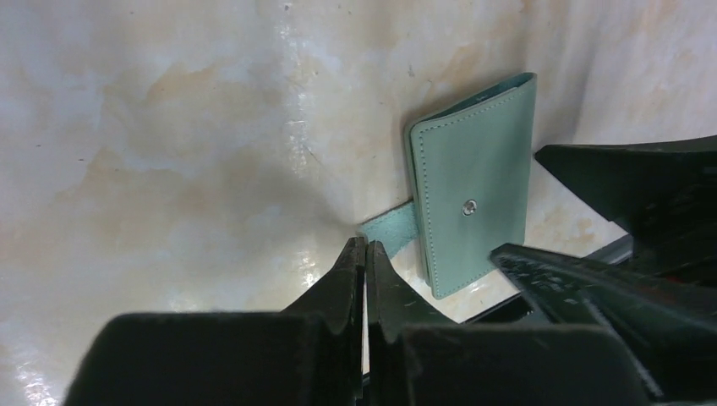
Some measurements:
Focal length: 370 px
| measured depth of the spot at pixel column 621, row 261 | 15 inches. |
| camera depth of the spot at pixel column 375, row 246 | 5 inches. |
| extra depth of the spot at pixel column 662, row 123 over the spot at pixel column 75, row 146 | 8 inches. |
